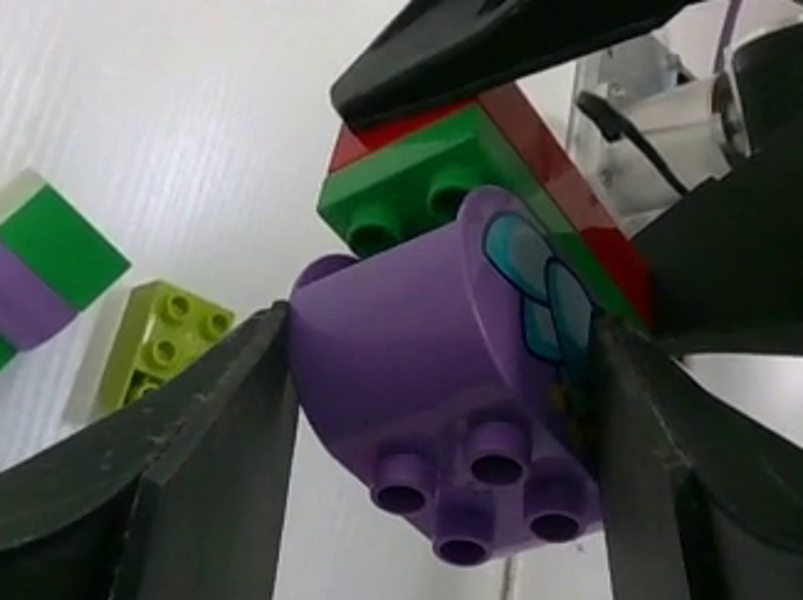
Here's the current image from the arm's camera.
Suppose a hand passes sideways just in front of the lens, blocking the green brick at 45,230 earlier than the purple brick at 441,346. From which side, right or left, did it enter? Left.
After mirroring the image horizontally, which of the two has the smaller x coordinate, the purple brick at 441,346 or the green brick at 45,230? The purple brick.
